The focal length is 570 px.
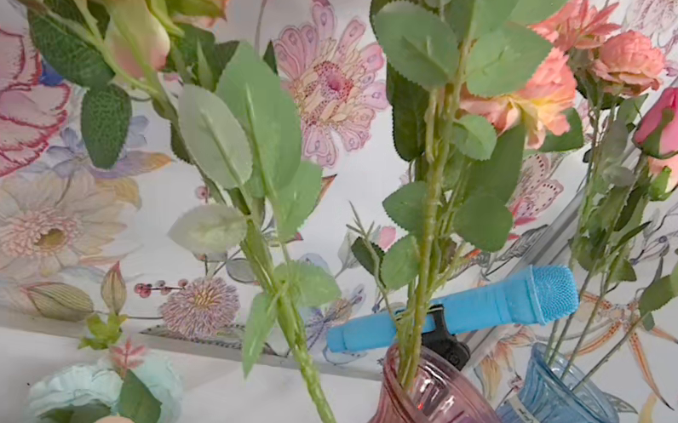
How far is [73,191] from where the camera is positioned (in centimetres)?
47.8

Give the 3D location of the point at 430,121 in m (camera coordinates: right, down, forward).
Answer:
(0.042, -0.038, 0.270)

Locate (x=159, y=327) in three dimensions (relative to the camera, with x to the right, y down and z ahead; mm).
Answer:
(-194, 118, 604)

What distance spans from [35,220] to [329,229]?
0.971 ft

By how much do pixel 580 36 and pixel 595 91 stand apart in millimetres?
54

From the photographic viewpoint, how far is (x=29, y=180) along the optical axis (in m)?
0.454

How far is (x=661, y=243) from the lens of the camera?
2.581ft

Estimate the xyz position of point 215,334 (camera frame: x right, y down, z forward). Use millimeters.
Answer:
(-143, 134, 647)

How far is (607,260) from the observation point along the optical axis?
1.981 feet

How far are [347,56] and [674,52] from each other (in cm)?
49.0

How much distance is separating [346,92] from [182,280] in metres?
0.242

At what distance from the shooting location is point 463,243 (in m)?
0.336

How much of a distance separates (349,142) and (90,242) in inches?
10.40

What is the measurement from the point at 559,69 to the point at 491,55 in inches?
1.69

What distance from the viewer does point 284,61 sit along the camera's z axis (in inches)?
20.00

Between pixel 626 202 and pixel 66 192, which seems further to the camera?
pixel 626 202

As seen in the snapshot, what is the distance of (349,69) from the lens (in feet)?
1.789

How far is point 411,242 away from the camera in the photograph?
312 mm

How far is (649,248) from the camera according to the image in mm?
793
